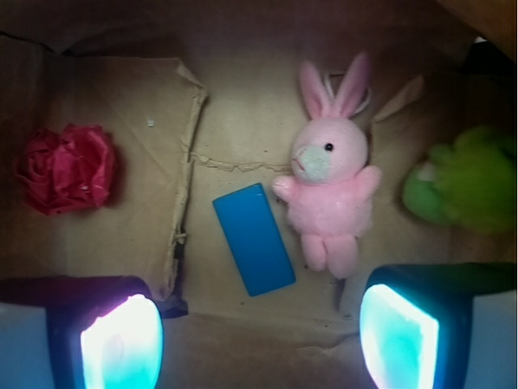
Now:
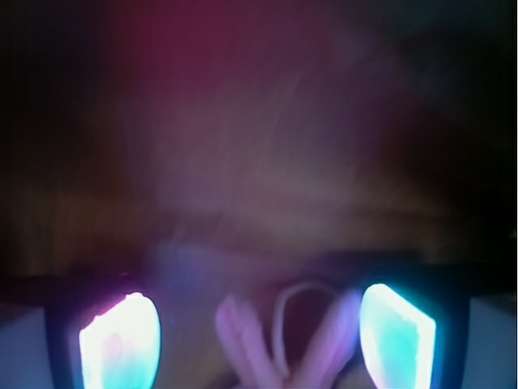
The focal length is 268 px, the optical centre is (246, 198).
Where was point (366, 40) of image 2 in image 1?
out of view
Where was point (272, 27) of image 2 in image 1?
out of view
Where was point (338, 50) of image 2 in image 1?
out of view
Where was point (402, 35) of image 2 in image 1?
out of view
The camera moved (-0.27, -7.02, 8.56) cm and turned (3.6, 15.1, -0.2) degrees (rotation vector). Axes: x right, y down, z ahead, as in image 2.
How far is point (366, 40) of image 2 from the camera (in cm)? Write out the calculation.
Match in image 1: out of view, so can't triangulate
Depth ≈ 8.2 cm
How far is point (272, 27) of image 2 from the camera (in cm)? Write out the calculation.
Match in image 1: out of view, so can't triangulate
Depth ≈ 8.2 cm
